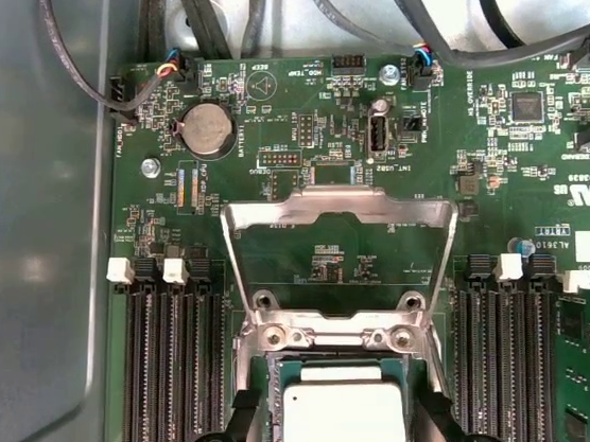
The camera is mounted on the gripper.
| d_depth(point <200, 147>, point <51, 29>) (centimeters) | 2.8 |
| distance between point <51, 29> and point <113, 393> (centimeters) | 13.1 |
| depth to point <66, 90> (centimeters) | 14.8 |
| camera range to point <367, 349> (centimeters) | 15.1 |
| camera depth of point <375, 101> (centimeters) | 15.2 |
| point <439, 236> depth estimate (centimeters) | 15.6 |
